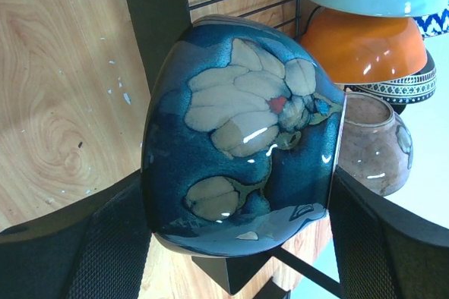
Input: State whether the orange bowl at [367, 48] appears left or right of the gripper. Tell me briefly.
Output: To grasp the orange bowl at [367, 48], the jaws have to slide right.
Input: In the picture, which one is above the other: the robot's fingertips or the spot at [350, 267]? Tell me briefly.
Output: In the picture, the robot's fingertips are above the spot at [350, 267].
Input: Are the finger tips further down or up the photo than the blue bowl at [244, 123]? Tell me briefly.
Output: In the photo, the finger tips appear further down.
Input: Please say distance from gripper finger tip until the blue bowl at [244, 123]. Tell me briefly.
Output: The blue bowl at [244, 123] sits 41 millimeters from the gripper's fingertips.
